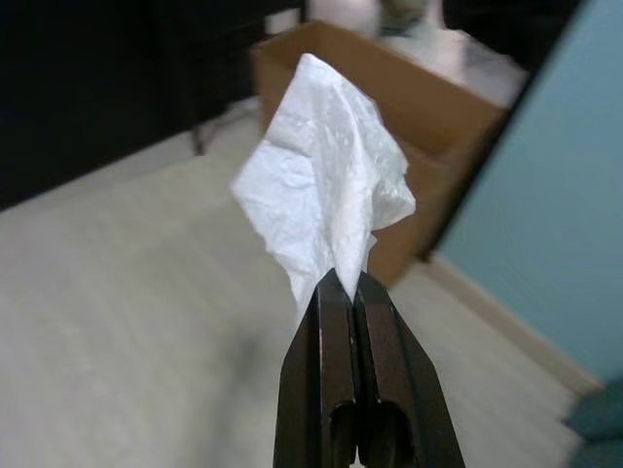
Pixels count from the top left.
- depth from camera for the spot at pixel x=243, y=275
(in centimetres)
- 92.5 centimetres
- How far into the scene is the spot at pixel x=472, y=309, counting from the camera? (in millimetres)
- 915 millimetres
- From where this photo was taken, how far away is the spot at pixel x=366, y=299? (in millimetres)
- 82 millimetres
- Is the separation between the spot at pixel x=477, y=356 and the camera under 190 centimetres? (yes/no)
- Yes
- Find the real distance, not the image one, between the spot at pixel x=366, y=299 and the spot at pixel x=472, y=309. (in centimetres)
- 92.5 centimetres
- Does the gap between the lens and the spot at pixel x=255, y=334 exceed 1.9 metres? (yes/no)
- No
